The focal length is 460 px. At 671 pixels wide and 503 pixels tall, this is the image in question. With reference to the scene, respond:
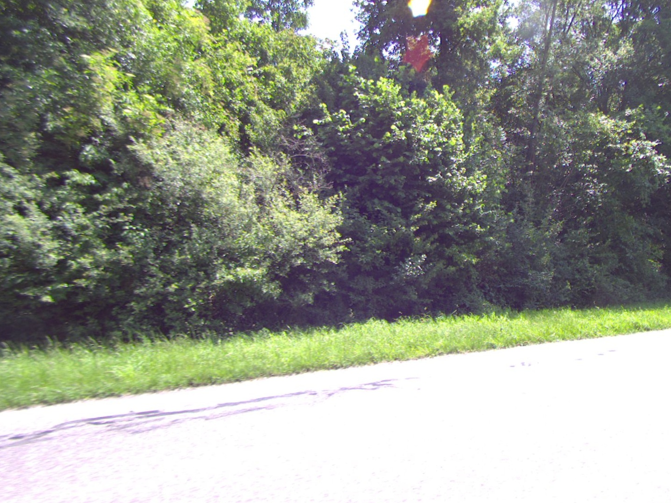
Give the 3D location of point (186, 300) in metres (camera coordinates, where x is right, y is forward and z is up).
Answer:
(-2.44, 7.70, -0.78)

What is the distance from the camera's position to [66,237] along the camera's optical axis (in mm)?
7421

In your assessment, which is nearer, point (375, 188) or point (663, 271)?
point (375, 188)

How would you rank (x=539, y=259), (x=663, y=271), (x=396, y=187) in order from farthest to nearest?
(x=663, y=271)
(x=539, y=259)
(x=396, y=187)

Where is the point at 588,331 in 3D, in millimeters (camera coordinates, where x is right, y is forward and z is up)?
(5007, 8913, -1515)

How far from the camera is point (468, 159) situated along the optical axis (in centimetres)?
1303

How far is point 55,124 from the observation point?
8.24 meters

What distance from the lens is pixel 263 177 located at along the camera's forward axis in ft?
30.9

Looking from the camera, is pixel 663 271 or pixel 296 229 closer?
pixel 296 229

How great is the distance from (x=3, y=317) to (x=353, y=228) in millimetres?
8622

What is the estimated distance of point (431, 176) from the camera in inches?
457

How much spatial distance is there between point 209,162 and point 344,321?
169 inches

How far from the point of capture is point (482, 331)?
25.8 ft

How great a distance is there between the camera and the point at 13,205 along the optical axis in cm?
691

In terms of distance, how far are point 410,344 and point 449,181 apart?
17.4 ft

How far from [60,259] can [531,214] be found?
13.6 metres

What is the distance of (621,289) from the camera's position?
15964 mm

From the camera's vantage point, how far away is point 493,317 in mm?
10132

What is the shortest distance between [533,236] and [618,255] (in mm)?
5473

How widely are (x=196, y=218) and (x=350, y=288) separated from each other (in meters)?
4.00

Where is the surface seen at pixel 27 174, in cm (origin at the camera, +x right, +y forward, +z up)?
(-503, 777, 121)

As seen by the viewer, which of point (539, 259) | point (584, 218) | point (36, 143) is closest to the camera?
point (36, 143)

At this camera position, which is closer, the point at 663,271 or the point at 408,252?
the point at 408,252
